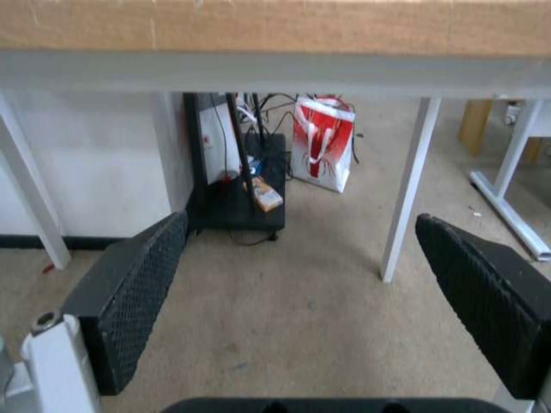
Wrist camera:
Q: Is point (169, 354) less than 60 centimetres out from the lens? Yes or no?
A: no
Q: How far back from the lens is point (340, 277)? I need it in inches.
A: Point (340, 277) has a depth from the camera of 39.6 inches.
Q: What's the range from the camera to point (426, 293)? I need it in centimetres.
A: Point (426, 293) sits 95.5 centimetres from the camera.
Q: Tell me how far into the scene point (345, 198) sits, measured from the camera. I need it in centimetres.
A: Relative to the camera, point (345, 198) sits at a depth of 133.7 centimetres.
